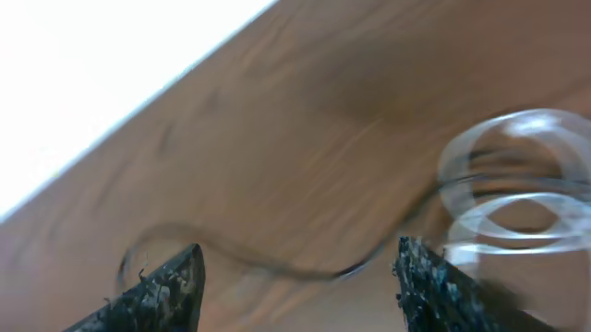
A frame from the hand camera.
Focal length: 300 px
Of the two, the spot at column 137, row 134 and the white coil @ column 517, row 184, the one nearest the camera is the white coil @ column 517, row 184.
